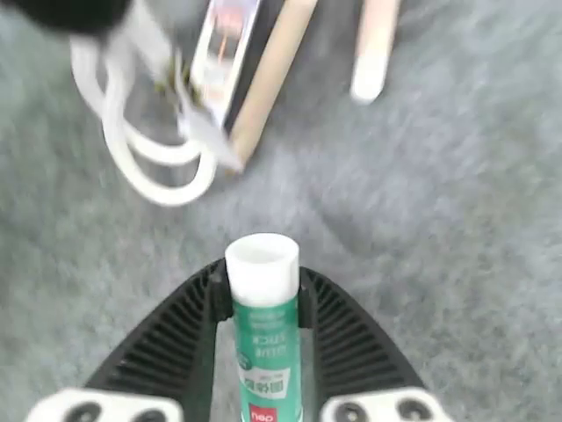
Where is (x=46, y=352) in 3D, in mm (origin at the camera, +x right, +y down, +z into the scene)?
(-97, 57, 159)

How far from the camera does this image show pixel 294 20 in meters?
0.15

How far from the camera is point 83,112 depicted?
0.504 feet

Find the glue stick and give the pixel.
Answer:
[264,338]

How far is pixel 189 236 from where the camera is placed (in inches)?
6.23

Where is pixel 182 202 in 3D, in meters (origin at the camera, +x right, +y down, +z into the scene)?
(-0.042, -0.003, 0.156)

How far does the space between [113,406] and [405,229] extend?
0.12m

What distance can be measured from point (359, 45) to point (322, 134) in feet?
0.12

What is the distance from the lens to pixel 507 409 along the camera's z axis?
0.17m

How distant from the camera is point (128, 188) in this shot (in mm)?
156

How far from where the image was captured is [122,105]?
0.15m

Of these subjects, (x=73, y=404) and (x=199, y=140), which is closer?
(x=73, y=404)

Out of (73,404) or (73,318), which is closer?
(73,404)

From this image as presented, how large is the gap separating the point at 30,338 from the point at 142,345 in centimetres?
10.0

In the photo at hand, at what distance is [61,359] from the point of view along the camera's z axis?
0.525 ft

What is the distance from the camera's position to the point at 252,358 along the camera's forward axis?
0.397 ft
